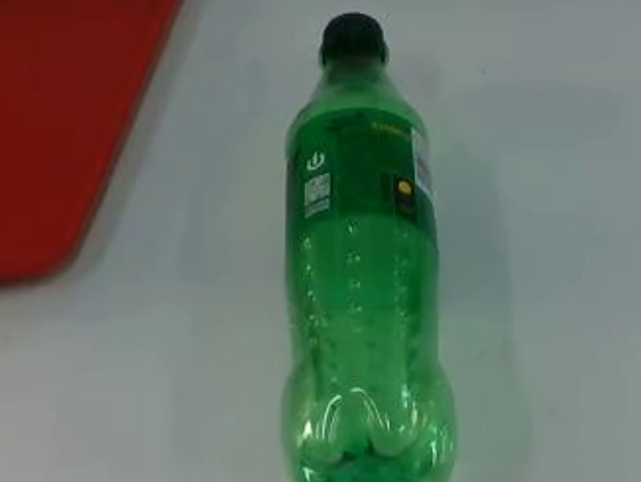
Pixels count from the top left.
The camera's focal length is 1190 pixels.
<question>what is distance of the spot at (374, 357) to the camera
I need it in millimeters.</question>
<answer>The camera is 423 mm from the spot at (374, 357).</answer>
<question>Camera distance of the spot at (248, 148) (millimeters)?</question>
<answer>The spot at (248, 148) sits about 564 mm away.</answer>
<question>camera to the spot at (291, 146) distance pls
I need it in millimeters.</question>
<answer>498 mm.</answer>
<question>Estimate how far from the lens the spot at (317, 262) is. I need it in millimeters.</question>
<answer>The camera is 445 mm from the spot at (317, 262).</answer>
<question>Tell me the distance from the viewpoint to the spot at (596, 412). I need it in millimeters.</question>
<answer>457 mm.</answer>
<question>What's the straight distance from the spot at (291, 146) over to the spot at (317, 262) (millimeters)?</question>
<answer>Around 72 mm, point to point.</answer>
